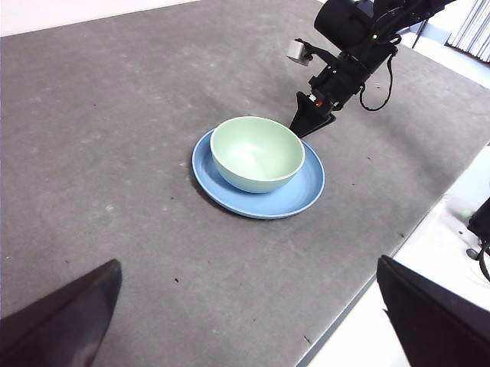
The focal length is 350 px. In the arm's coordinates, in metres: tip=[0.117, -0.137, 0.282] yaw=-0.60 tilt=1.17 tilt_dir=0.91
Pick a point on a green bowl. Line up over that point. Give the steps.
Green bowl: pixel (257, 153)
Spot straight below the gripper: below the image
Error right in the image ≈ 0.043 m
Error up in the image ≈ 0.369 m
Image right, in the arm's axes = (cos(yaw), sin(yaw)) = (cos(-0.60), sin(-0.60)) = (0.825, -0.565)
Image up, in the arm's axes = (-sin(yaw), cos(yaw)) = (0.565, 0.825)
Move = error right · image right + error up · image up = 0.043 · (0.825, -0.565) + 0.369 · (0.565, 0.825) = (0.244, 0.280) m
Goal = tip + move = (0.117, -0.137) + (0.244, 0.280) = (0.361, 0.143) m
Distance to move = √(0.244² + 0.280²) = 0.371 m
Already lined up (within 0.02 m)? 0.371 ≥ 0.02, so no
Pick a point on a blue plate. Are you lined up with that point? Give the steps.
Blue plate: pixel (293, 198)
Spot straight below the gripper: below the image
Error right in the image ≈ 0.095 m
Error up in the image ≈ 0.281 m
Image right, in the arm's axes = (cos(yaw), sin(yaw)) = (cos(-0.60), sin(-0.60)) = (0.825, -0.565)
Image up, in the arm's axes = (-sin(yaw), cos(yaw)) = (0.565, 0.825)
Move = error right · image right + error up · image up = 0.095 · (0.825, -0.565) + 0.281 · (0.565, 0.825) = (0.237, 0.178) m
Goal = tip + move = (0.117, -0.137) + (0.237, 0.178) = (0.354, 0.041) m
Distance to move = √(0.237² + 0.178²) = 0.296 m
Lined up (within 0.02 m)? 0.296 ≥ 0.02, so no
